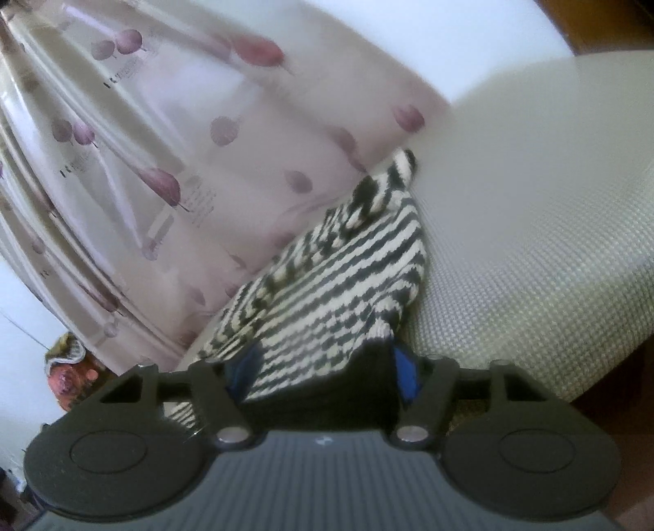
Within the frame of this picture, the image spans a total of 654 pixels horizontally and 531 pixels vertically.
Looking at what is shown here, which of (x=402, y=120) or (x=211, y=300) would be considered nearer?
(x=402, y=120)

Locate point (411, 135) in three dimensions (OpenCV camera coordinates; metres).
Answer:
(0.201, -0.307, 0.622)

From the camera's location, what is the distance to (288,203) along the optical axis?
0.77 m

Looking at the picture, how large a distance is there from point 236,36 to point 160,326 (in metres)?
0.95

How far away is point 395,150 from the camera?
2.104 ft

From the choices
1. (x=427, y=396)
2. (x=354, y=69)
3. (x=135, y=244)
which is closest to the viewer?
(x=427, y=396)

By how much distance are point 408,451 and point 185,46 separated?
33.37 inches

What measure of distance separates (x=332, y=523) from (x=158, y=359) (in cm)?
134.3

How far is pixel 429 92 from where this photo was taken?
56.8cm

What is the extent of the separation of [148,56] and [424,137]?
749 mm

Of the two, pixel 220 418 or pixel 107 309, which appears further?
pixel 107 309

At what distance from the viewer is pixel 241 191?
2.473 ft

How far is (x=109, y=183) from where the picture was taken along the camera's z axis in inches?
31.91

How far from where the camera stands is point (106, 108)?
0.62 meters

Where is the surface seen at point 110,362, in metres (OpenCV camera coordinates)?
(-0.974, 0.418, 1.112)

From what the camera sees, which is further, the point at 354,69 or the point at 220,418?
the point at 354,69

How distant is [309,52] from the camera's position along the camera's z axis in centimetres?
54.1

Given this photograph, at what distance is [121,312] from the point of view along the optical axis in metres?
0.98

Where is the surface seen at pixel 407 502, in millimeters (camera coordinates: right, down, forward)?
(14, 38, 38)

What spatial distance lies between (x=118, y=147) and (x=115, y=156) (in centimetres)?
2.6

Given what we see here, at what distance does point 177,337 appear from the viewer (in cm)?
101.0

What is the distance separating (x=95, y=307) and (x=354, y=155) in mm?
1254

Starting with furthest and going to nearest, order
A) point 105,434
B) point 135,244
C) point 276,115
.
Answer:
point 135,244
point 276,115
point 105,434
